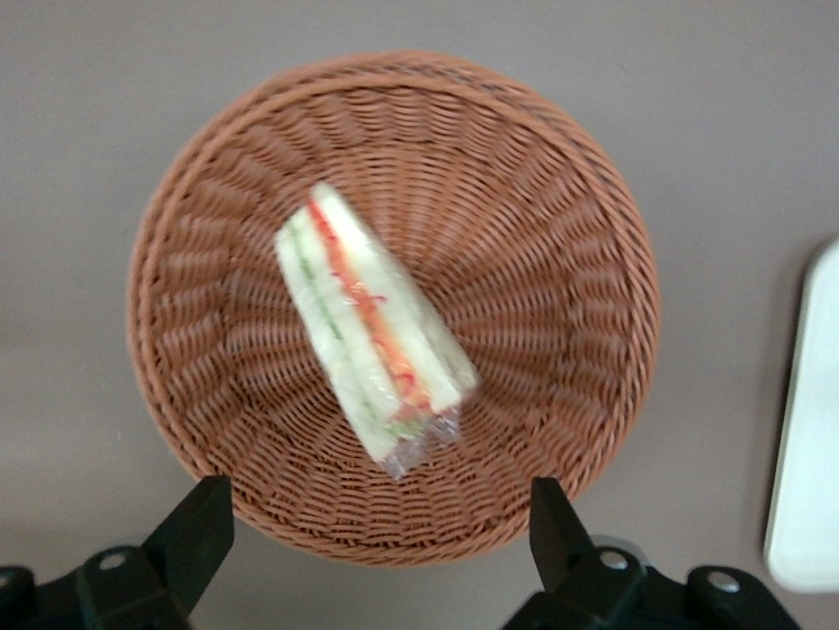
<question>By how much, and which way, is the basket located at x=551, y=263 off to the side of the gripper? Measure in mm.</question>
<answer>right 92 mm</answer>
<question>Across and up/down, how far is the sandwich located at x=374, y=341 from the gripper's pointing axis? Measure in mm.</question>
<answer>left 10 mm / up 32 mm</answer>
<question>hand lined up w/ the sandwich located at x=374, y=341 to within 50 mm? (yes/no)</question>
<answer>yes</answer>
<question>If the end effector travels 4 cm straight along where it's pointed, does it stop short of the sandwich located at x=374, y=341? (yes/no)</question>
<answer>yes</answer>
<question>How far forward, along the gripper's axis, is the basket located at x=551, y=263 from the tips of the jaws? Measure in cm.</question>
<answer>~16.2 cm</answer>
